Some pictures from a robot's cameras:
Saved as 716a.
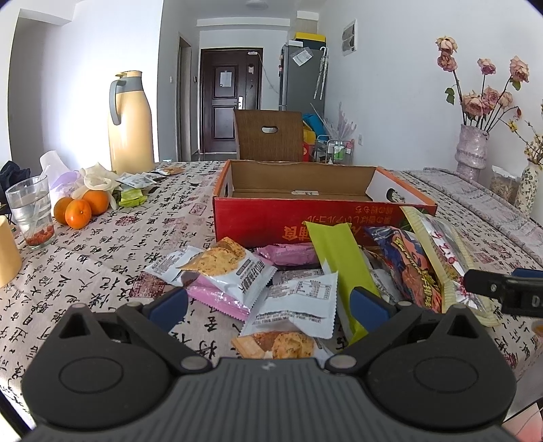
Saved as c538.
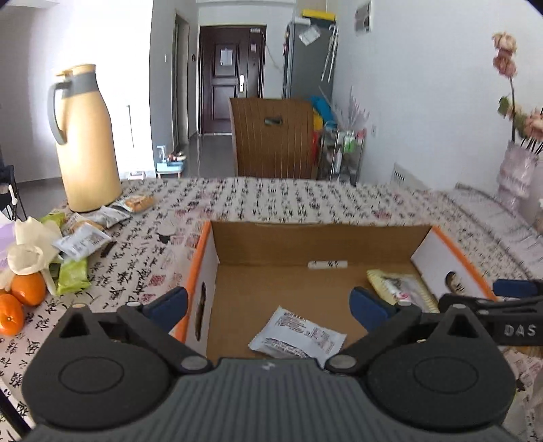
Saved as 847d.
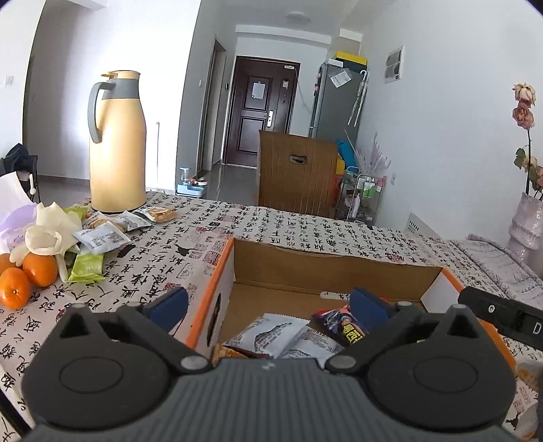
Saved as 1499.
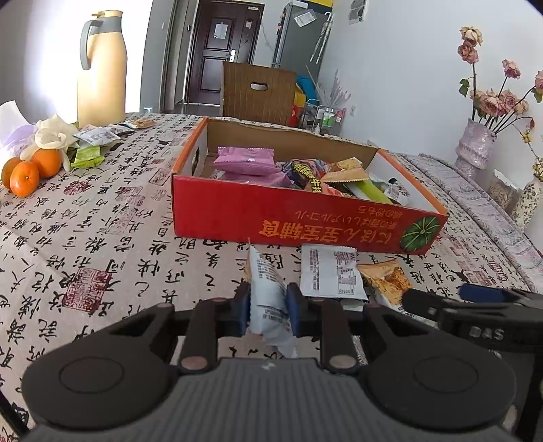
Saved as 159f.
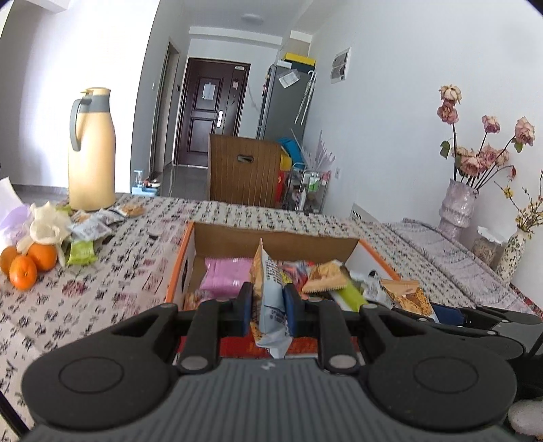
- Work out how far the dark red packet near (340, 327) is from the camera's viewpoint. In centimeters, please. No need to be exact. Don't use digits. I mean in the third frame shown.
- twenty-five centimetres
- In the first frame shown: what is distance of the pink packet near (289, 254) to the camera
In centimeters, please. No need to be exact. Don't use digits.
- twenty-five centimetres
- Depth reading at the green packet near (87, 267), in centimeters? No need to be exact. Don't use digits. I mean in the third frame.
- twenty-eight centimetres
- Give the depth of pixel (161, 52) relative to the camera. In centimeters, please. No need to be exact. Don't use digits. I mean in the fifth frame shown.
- two hundred forty-six centimetres
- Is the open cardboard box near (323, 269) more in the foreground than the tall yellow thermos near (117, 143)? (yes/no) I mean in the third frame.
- yes
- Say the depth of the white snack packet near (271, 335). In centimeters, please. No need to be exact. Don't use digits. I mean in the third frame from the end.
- twenty-three centimetres
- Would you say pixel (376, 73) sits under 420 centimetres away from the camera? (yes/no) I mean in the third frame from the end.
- yes
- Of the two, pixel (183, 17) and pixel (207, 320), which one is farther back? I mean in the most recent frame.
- pixel (183, 17)
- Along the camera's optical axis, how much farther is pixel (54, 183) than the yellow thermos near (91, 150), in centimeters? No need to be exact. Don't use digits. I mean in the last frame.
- one hundred seventy-eight centimetres
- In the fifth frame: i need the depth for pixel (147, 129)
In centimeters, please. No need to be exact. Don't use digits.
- two hundred seventy-seven centimetres
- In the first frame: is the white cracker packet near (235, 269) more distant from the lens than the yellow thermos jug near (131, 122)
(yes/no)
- no
